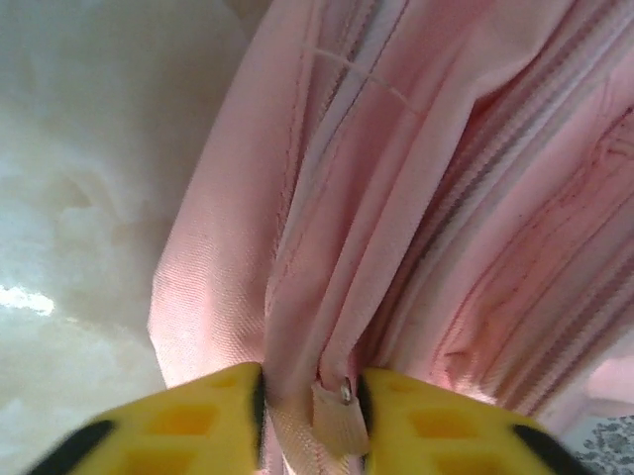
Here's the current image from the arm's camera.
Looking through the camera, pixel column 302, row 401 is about 0.083 metres away.
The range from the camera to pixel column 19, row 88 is 0.101 metres.
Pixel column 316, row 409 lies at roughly 0.079 metres from the camera.
